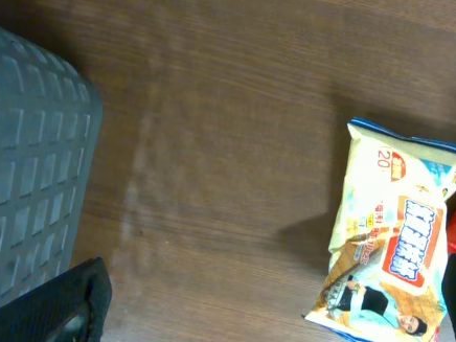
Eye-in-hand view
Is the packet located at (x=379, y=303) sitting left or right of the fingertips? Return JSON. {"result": "right"}
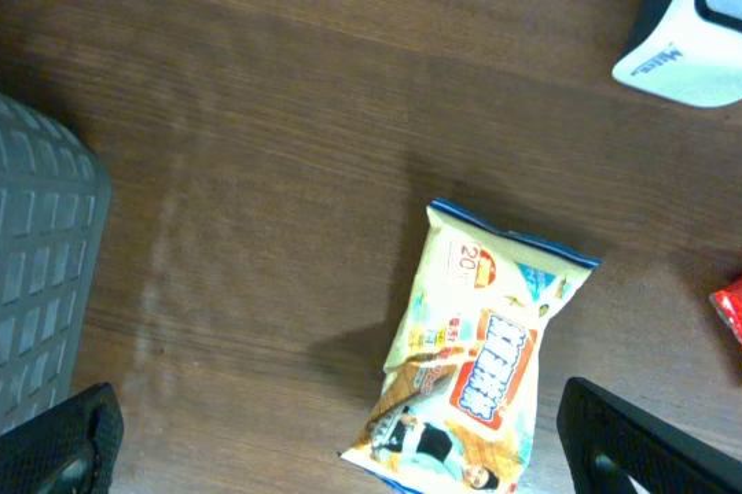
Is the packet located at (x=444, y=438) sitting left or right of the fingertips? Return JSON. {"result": "right"}
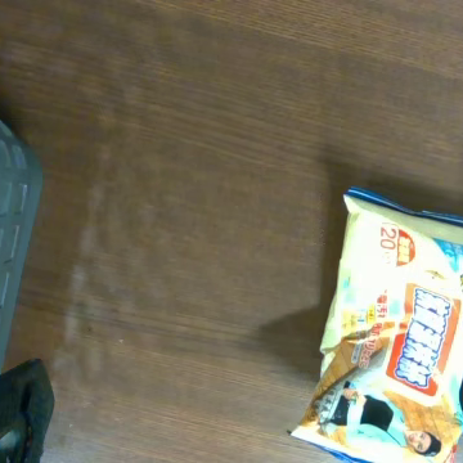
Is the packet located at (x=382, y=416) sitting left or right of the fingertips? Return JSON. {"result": "right"}
